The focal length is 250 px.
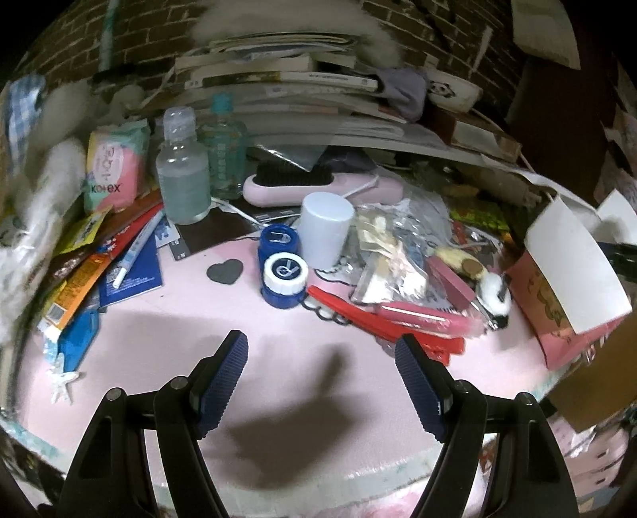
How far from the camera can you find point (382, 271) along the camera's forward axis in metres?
0.177

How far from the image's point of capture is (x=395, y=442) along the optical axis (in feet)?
0.390

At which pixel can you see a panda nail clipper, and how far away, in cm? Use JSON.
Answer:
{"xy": [494, 299], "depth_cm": 18.5}

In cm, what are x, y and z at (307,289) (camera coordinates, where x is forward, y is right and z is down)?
(18.6, -0.8, 1.3)

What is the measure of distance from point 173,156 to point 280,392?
192mm

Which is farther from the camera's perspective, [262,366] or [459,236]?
[459,236]

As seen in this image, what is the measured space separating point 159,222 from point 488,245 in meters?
0.412

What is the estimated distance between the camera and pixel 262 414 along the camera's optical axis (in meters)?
0.120

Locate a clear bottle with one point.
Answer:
(183,179)

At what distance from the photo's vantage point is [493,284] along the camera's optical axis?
0.196 m

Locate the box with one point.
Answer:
[569, 255]

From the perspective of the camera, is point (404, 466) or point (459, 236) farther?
point (459, 236)

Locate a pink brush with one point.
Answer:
[305, 190]

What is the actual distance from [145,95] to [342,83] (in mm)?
305

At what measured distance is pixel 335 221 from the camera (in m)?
0.168

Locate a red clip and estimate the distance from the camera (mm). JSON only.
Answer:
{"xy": [382, 319], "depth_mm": 168}

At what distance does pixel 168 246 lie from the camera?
0.184 m

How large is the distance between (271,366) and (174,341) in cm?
6.6

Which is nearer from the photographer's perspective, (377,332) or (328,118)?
(377,332)

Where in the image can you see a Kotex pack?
(114, 167)

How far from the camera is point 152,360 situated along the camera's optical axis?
4.80 inches

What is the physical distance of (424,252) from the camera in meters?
0.248

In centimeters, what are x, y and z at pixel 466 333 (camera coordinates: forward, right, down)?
(17.6, 12.6, 5.2)
